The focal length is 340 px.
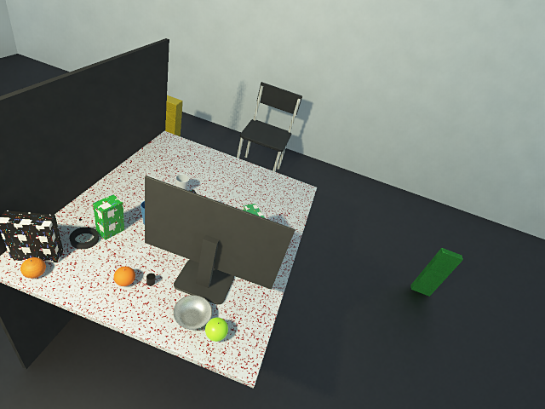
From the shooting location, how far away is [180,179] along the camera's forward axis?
1.805 meters

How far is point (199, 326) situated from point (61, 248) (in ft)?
2.127

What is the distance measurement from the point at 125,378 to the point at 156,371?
0.156 metres

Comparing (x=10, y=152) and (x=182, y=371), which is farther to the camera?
(x=182, y=371)

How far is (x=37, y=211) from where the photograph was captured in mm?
1403

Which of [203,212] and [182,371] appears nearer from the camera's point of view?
[203,212]

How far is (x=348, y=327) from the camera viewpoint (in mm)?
2384

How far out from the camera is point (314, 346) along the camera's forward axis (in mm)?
2212

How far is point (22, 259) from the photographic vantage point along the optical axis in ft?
4.256

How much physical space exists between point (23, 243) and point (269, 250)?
91.0 centimetres

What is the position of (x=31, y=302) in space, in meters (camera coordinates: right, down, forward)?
(-1.128, 0.460, 1.572)

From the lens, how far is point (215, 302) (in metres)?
1.356

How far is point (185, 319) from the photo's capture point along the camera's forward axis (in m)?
1.278

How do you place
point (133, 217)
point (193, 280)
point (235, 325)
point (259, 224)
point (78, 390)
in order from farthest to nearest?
point (78, 390) → point (133, 217) → point (193, 280) → point (235, 325) → point (259, 224)

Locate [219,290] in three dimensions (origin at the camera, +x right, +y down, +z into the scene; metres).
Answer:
(-0.222, 0.357, 1.404)

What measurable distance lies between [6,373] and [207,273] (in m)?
1.270

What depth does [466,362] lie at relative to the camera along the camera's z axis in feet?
7.873
